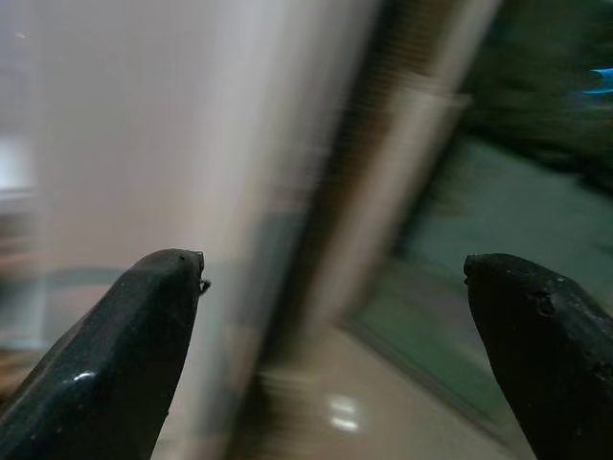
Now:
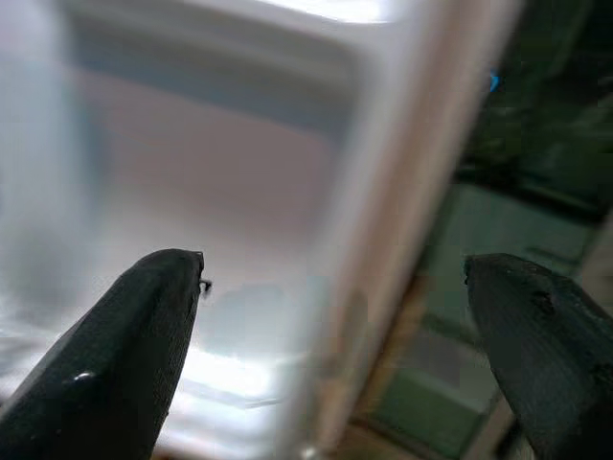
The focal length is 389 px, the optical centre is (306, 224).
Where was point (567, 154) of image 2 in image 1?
out of view
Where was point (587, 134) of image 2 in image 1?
out of view
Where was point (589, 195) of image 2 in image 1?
out of view
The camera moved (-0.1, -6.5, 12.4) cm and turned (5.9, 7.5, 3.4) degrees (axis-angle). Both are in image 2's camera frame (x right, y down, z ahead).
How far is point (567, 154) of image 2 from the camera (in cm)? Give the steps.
Match in image 1: out of view, so can't triangulate
Depth by eye ~ 90.2 cm
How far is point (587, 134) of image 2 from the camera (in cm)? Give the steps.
Match in image 1: out of view, so can't triangulate
Depth by eye ~ 89.6 cm
